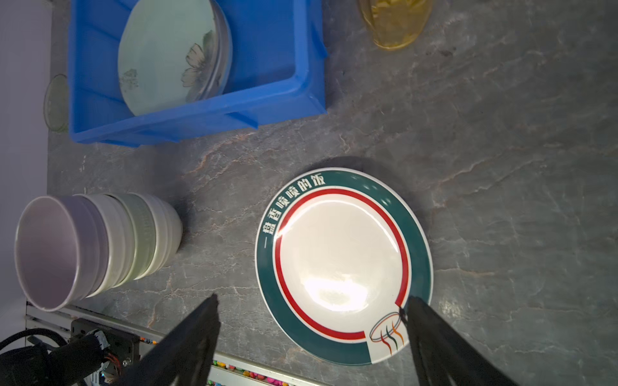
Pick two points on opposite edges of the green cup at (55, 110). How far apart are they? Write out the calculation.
Actual size ≈ 13.1 cm
Opposite edges: (55, 132), (56, 75)
Apparent size = √((56 − 55)² + (132 − 75)²) = 57 px
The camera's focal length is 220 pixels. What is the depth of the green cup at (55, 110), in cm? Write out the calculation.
Distance = focal length × actual size ÷ apparent size = 220 × 13.1 ÷ 57 = 50.6 cm
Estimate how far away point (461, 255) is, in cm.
21.6
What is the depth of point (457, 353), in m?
0.064
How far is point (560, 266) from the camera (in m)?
0.191
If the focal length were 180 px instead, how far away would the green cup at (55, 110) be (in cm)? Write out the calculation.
Distance = focal length × actual size ÷ apparent size = 180 × 13.1 ÷ 57 = 41.4 cm
